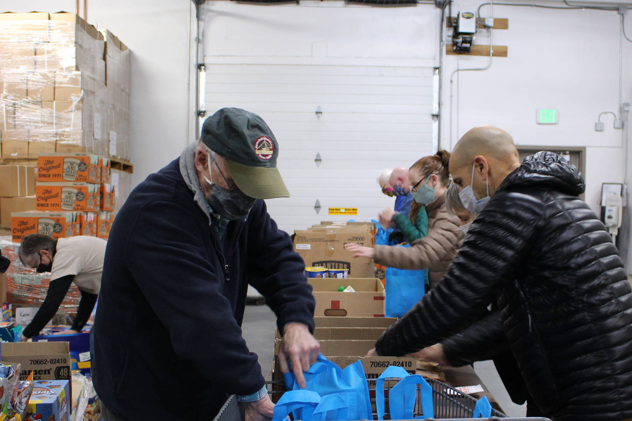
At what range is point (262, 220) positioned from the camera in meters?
1.49

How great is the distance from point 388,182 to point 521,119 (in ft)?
10.4

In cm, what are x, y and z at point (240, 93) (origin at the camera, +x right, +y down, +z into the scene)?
(-101, -157, 737)

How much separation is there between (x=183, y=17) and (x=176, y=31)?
20cm

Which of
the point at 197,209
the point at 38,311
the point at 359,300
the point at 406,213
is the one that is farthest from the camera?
the point at 406,213

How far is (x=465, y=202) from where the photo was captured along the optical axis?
2006mm

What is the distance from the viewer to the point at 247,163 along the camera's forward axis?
1.16 metres

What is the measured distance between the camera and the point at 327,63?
24.1ft

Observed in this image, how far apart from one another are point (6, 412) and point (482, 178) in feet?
4.84

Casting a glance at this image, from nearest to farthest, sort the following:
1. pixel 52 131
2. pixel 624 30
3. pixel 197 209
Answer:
pixel 197 209 → pixel 52 131 → pixel 624 30

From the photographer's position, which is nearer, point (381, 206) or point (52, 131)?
point (52, 131)

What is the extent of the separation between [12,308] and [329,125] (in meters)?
4.54

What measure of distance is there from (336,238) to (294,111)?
3.08 m

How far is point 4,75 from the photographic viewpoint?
19.6ft

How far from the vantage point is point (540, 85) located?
7.17m

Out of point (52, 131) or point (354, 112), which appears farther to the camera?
point (354, 112)

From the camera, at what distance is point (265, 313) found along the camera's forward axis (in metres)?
6.48

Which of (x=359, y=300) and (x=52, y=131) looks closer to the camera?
(x=359, y=300)

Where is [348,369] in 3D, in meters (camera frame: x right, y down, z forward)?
(0.08, 0.40, 1.33)

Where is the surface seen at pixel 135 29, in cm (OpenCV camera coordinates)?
(-241, -242, 747)

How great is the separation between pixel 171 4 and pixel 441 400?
286 inches

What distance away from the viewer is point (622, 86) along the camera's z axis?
23.4ft

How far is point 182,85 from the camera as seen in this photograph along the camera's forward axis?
7434 millimetres
